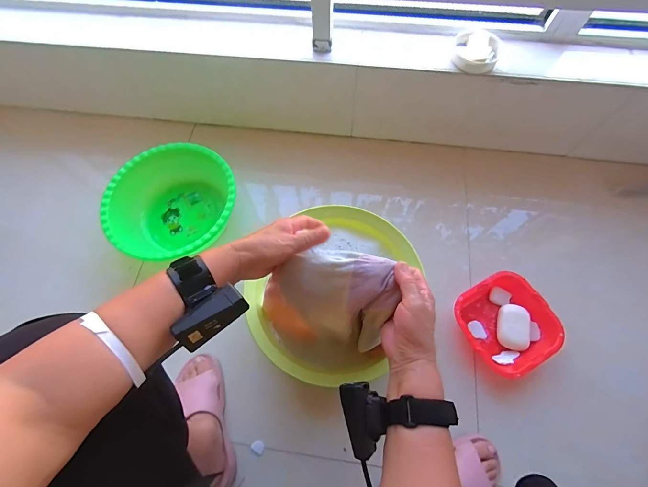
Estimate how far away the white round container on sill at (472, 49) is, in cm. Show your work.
Endpoints: (452, 51), (499, 51)
Actual size ~ 10.2 cm
Size in the image = 499 - 452 = 47 px
Focal length ~ 300 px
Distance = focal length * actual size / size in the image = 300 * 10.2 / 47 = 65.1 cm
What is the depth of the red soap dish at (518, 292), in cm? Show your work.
Endpoints: (477, 283), (538, 366)
Actual size ~ 22.6 cm
Size in the image = sqrt((538 - 477)**2 + (366 - 283)**2) = 103 px
Distance = focal length * actual size / size in the image = 300 * 22.6 / 103 = 65.8 cm
